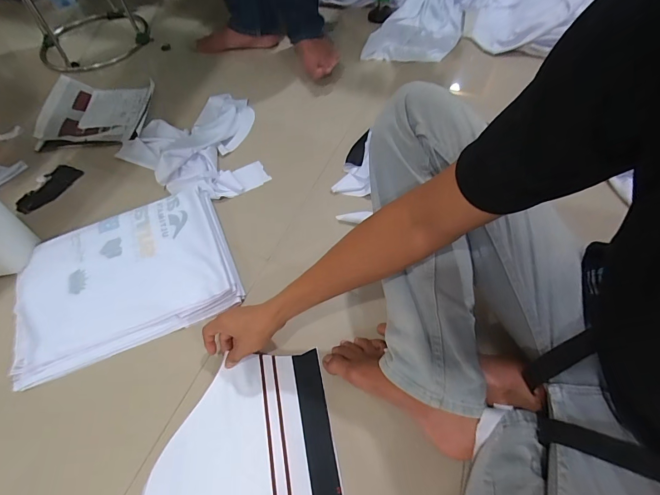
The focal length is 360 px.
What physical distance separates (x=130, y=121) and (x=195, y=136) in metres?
0.263

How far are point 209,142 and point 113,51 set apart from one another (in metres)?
0.724

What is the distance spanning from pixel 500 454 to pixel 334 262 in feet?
1.031

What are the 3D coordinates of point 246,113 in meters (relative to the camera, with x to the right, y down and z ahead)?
(-0.219, -0.349, 0.927)

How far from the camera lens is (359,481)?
0.502 m

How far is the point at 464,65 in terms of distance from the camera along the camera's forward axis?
1.056m

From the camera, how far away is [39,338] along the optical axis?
595mm

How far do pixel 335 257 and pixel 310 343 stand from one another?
0.198 metres

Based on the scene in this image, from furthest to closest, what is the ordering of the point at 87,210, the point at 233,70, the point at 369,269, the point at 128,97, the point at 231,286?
the point at 233,70 > the point at 128,97 > the point at 87,210 > the point at 231,286 > the point at 369,269

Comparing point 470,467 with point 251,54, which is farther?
point 251,54

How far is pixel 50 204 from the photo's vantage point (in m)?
0.795

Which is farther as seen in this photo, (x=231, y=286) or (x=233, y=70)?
(x=233, y=70)

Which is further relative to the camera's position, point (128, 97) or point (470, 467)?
point (128, 97)

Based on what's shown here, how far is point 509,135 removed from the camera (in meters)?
0.320

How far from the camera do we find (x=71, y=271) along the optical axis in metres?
0.653

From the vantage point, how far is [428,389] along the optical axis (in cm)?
45.0

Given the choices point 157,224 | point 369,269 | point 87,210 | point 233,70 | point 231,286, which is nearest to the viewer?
point 369,269

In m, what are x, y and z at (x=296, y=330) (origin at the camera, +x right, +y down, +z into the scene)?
(-0.058, 0.140, 0.607)

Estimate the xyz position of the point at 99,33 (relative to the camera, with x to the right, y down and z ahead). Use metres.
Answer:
(-0.856, -0.791, 1.281)

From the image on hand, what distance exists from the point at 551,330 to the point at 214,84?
111.5cm

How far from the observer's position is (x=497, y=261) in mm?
463

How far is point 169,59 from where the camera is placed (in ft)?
3.684

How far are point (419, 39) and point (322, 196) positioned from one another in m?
0.692
